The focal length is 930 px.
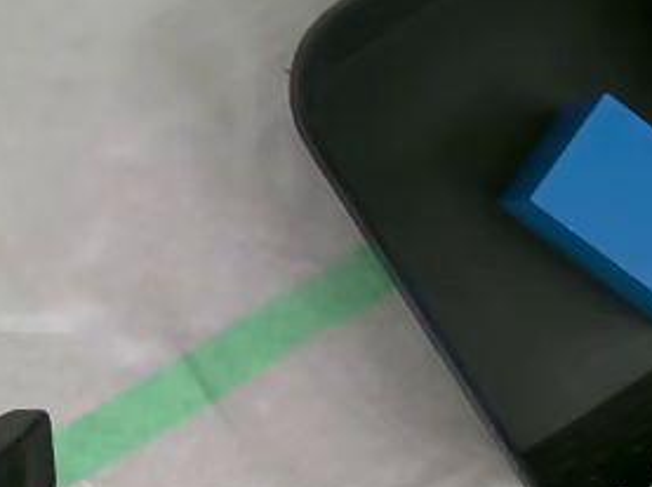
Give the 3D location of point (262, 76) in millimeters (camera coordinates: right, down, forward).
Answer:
(-22, -56, 315)

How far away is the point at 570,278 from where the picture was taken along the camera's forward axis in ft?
1.06

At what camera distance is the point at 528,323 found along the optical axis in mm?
322

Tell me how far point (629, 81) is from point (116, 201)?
0.18m

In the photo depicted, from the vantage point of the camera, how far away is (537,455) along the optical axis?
323mm

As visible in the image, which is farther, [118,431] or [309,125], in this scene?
[118,431]

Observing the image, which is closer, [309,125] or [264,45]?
[309,125]

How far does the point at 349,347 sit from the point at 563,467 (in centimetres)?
8.8

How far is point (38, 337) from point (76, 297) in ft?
0.06

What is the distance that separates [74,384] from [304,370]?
0.260 ft

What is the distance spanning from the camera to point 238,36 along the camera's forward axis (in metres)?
0.31

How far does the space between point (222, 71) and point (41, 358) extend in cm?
11.6

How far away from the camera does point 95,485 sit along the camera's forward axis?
0.31 meters

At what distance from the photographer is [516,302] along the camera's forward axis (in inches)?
12.65

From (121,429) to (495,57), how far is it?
0.18 meters

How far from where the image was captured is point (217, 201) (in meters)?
0.32

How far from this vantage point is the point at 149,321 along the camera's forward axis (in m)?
0.31

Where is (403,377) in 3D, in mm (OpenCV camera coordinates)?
(27, 47, 321)

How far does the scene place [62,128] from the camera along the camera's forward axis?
31.0 centimetres

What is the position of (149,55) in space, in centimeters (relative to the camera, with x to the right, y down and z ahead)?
(-6.0, -6.3, 31.2)

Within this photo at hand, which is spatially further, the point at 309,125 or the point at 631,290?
the point at 631,290
